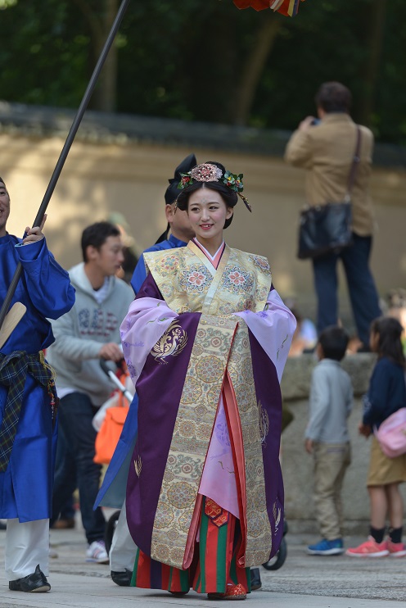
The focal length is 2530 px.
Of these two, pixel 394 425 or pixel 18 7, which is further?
pixel 18 7

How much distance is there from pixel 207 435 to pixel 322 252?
7.88 m

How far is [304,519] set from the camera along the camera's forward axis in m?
17.6

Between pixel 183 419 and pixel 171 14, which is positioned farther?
pixel 171 14

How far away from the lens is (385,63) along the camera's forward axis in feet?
124

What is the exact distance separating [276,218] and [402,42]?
792 cm

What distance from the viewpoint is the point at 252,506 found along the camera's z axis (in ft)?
33.0

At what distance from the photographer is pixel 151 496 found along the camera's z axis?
33.3 feet

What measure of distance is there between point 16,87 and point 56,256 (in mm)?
9295

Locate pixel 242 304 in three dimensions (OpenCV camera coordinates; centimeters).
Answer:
(16, 0, 1038)

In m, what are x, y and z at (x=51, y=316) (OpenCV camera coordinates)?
(-0.64, 0.05, 10.75)

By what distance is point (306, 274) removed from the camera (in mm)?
31392

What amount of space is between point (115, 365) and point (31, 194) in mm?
13117

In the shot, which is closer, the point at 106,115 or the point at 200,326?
the point at 200,326

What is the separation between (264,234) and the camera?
100ft

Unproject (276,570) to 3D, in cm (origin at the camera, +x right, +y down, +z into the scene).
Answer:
(39, 141, 1340)

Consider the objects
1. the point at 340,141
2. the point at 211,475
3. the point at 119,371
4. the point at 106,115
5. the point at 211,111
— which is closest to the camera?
the point at 211,475

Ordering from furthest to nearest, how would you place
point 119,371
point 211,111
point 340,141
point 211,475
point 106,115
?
point 211,111, point 106,115, point 340,141, point 119,371, point 211,475

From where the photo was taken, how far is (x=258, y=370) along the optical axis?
33.9 feet

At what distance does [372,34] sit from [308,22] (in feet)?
7.10

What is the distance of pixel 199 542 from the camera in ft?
32.8

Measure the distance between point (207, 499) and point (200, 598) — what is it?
0.45 m

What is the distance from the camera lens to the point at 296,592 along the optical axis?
35.8ft
